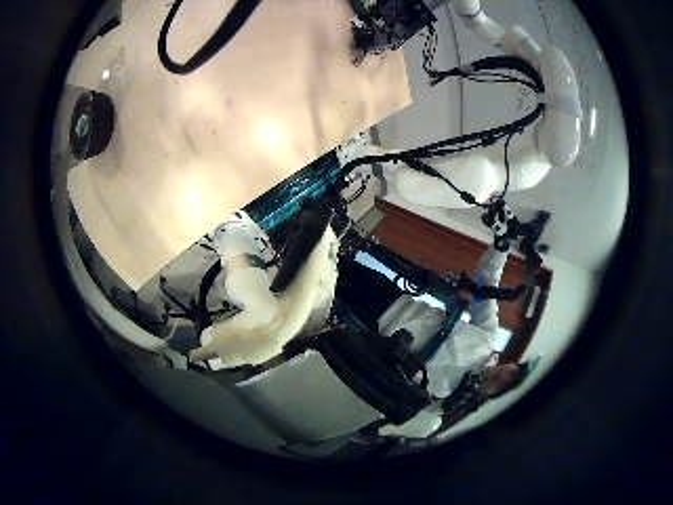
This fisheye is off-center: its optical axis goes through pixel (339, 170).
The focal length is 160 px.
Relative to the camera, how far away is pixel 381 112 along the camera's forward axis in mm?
552

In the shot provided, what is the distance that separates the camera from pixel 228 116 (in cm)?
26.9

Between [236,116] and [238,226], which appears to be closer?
[236,116]

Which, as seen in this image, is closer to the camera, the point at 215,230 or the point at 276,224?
the point at 215,230

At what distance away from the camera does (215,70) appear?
224 millimetres

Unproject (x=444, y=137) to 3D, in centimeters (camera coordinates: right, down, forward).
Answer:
(79.0, -25.0, 103.9)

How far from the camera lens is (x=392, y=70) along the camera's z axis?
1.762 feet

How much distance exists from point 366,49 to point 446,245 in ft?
5.275

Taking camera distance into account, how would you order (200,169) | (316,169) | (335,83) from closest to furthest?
(200,169), (335,83), (316,169)

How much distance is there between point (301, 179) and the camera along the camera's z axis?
0.470m

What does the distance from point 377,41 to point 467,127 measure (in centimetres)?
89.9

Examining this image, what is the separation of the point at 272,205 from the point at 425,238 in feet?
4.921

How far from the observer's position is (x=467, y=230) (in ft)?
3.838

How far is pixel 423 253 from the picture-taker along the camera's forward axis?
4.099ft

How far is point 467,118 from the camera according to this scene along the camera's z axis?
826mm

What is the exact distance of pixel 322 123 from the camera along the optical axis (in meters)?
0.412

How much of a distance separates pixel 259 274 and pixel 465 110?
49.74 inches

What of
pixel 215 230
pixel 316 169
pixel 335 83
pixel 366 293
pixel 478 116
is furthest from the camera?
pixel 478 116

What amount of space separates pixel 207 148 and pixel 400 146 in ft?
4.725

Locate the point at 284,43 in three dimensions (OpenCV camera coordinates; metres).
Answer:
(-0.124, -0.295, 0.291)

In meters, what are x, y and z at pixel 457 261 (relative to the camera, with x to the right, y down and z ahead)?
(1.023, 0.782, 1.044)

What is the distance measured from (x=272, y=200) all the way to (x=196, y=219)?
206mm

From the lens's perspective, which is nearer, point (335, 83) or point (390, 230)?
point (335, 83)
